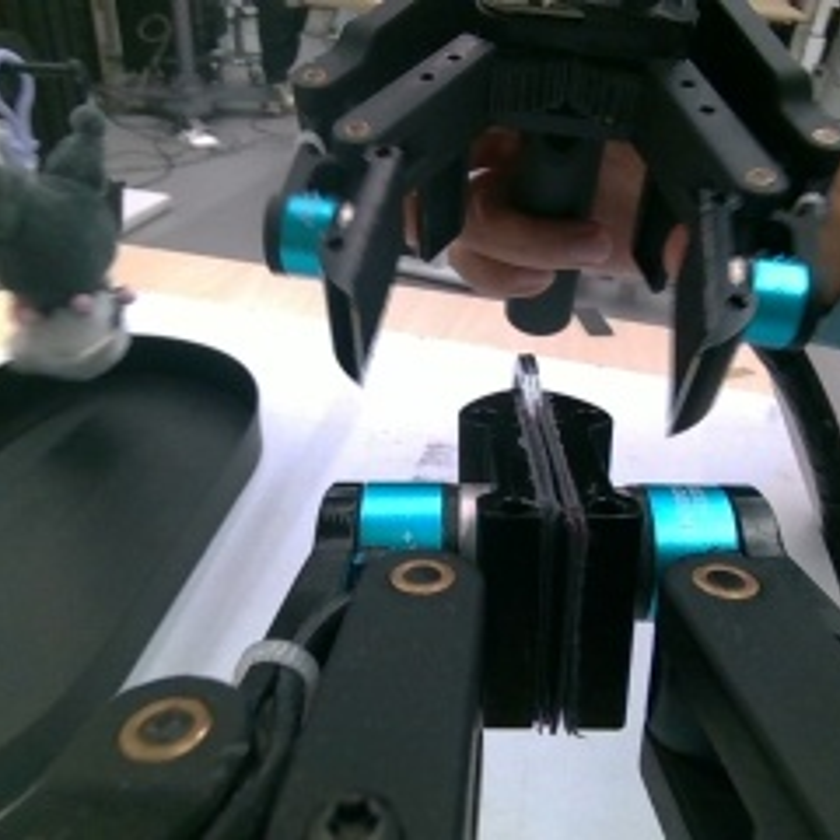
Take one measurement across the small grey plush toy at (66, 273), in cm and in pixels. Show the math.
True size ≈ 10.0 cm
Endpoints: (38, 174), (95, 372)
Apparent size = √((95 - 38)² + (372 - 174)²) = 206 px
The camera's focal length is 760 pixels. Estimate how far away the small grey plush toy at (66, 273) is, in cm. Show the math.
Depth = focal length × true size / apparent size = 760 × 10.0 / 206 = 36.9 cm
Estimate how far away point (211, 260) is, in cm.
64.7
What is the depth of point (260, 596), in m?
0.335
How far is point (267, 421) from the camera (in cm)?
44.3
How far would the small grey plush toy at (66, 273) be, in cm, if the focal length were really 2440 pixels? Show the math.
Depth = focal length × true size / apparent size = 2440 × 10.0 / 206 = 118.4 cm
